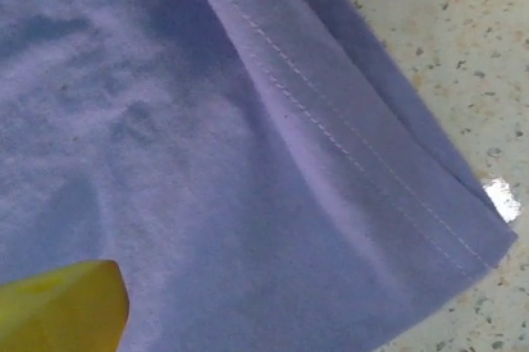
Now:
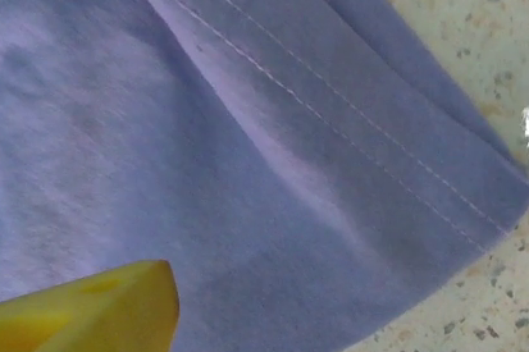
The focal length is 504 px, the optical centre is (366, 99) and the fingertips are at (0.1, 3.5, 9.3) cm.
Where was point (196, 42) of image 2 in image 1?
[284, 112]
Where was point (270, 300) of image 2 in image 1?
[304, 312]
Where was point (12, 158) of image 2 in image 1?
[121, 185]
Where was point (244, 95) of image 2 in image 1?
[313, 152]
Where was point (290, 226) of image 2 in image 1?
[326, 254]
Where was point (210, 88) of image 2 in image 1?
[283, 144]
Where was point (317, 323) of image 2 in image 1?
[339, 334]
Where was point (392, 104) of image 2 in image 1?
[413, 165]
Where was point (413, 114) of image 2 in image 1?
[427, 174]
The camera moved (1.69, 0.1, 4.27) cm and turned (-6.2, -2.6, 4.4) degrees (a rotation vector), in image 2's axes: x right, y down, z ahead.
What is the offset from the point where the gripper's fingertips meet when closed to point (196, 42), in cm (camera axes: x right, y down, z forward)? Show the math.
Match in image 1: (284, 112)
Lens distortion: small
Without the rotation = (284, 112) rotated by (6.2, 2.6, -4.4) degrees = (306, 63)
Disparity in x = 306 − 196 = 110 px
Pixels from centre = 306 − 366 = -60 px
Depth = (focal length × move right − pixels from centre × move ahead) ÷ disparity = (504 × 1.69 − (-60) × 4.27) ÷ 110 = (851.76 − (-256.2)) ÷ 110 = 1107.96 ÷ 110 = 10.1 cm
Right of the camera = (x − centre x) × depth ÷ focal length = (196 − 366) × 10.1 ÷ 504 = -3.4 cm
Down from the camera = (y − centre y) × depth ÷ focal length = (42 − 99) × 10.1 ÷ 504 = -1.1 cm
From the fingertips = (right, down, depth) − fingertips = (-3.4, -1.1, 10.1) − (0.1, 3.5, 9.3) = (-3.5, -4.6, 0.8) cm
If I closed now, would that point be between the fingertips? no
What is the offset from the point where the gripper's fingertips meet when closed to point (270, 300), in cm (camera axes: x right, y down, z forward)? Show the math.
Match in image 1: (304, 312)
Lens distortion: small
Without the rotation = (304, 312) rotated by (6.2, 2.6, -4.4) degrees = (343, 253)
Disparity in x = 343 − 270 = 73 px
Pixels from centre = 343 − 366 = -23 px
Depth = (focal length × move right − pixels from centre × move ahead) ÷ disparity = (504 × 1.69 − (-23) × 4.27) ÷ 73 = (851.76 − (-98.21)) ÷ 73 = 949.97 ÷ 73 = 13.0 cm
Right of the camera = (x − centre x) × depth ÷ focal length = (270 − 366) × 13.0 ÷ 504 = -2.5 cm
Down from the camera = (y − centre y) × depth ÷ focal length = (300 − 99) × 13.0 ÷ 504 = 5.2 cm
From the fingertips = (right, down, depth) − fingertips = (-2.5, 5.2, 13.0) − (0.1, 3.5, 9.3) = (-2.6, 1.7, 3.7) cm
If I closed now, would that point be between the fingertips? no
